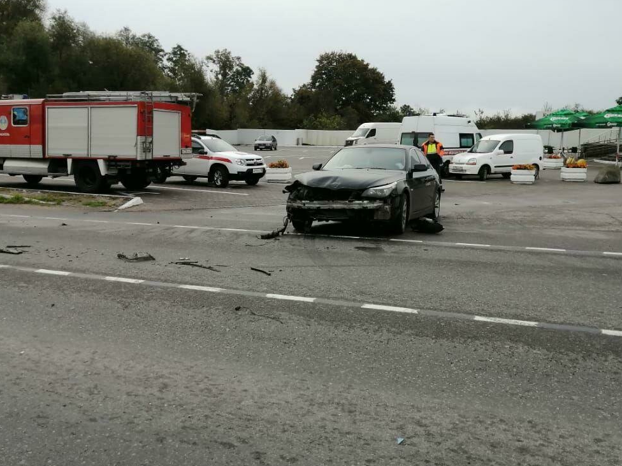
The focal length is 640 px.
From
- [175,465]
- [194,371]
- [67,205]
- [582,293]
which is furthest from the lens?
[67,205]

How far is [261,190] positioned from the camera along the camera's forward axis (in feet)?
71.7

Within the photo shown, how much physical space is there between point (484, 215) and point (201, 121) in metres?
61.0

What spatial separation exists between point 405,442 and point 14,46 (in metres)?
57.4

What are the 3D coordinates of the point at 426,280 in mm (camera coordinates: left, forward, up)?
(-1378, 7588, -566)

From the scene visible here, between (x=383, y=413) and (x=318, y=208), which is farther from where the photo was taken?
(x=318, y=208)

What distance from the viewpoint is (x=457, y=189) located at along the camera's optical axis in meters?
23.3

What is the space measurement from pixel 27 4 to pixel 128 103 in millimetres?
51519

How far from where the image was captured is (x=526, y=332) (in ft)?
18.1

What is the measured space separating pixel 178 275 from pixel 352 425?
175 inches

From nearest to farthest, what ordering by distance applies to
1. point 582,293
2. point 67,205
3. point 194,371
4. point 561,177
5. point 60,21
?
1. point 194,371
2. point 582,293
3. point 67,205
4. point 561,177
5. point 60,21

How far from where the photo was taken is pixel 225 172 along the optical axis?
74.4 feet

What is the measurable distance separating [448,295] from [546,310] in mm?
1028

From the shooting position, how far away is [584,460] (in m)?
3.29

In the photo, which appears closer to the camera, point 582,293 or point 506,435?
point 506,435

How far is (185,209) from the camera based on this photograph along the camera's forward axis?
1571cm

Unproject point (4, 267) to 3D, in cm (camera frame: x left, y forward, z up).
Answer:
(381, 802, -43)

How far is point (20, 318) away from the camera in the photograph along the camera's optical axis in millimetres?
5790

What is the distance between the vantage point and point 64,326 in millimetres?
5581

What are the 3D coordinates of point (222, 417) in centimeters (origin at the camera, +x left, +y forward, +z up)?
(52, 377, -109)

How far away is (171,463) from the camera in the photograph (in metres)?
3.25

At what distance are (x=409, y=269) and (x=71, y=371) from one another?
188 inches

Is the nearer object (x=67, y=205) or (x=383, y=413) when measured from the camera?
(x=383, y=413)
